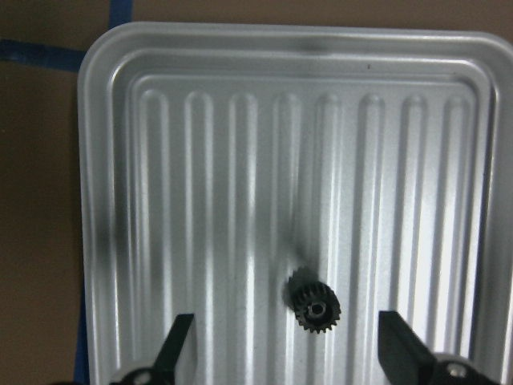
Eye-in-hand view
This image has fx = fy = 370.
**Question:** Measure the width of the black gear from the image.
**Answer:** 21 mm.

